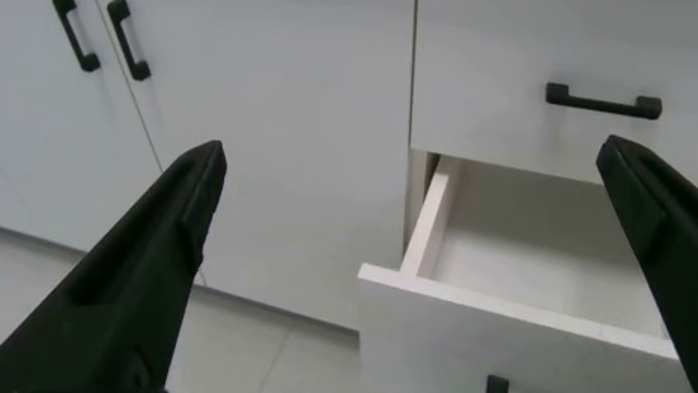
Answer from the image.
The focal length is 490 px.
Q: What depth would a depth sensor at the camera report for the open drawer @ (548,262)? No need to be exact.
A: Judging by eye, the open drawer @ (548,262) is 63 centimeters from the camera.
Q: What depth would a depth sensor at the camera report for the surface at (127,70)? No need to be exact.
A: Judging by eye, the surface at (127,70) is 62 centimeters from the camera.
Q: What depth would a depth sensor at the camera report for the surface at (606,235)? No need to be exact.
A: Judging by eye, the surface at (606,235) is 65 centimeters from the camera.
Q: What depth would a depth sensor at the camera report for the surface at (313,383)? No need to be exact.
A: Judging by eye, the surface at (313,383) is 86 centimeters from the camera.
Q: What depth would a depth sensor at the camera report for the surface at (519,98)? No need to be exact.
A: Judging by eye, the surface at (519,98) is 47 centimeters from the camera.
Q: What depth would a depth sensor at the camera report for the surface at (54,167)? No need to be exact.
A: Judging by eye, the surface at (54,167) is 81 centimeters from the camera.
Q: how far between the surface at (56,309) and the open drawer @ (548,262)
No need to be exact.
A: Taking depth into account, the surface at (56,309) and the open drawer @ (548,262) are 63 centimeters apart.
